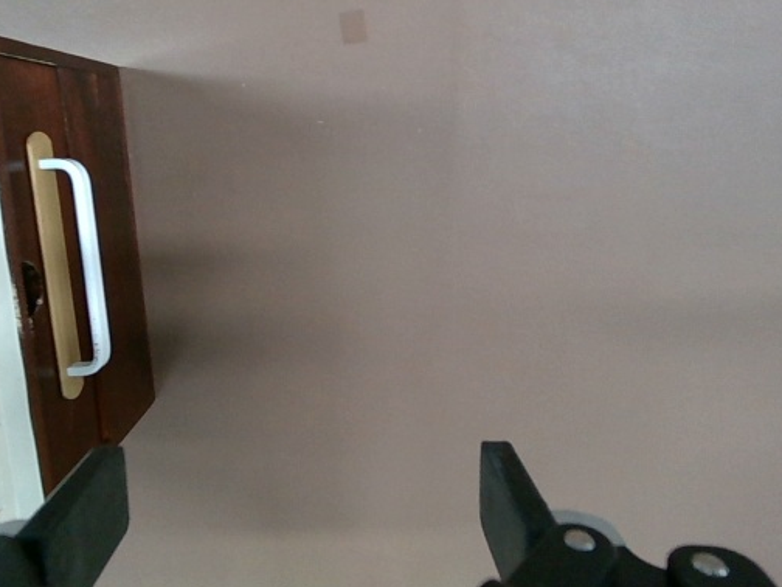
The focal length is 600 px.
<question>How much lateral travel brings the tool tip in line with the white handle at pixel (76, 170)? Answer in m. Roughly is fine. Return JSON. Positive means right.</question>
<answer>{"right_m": -0.19}</answer>
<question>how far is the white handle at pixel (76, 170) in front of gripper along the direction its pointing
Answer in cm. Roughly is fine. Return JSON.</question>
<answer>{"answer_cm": 30}</answer>
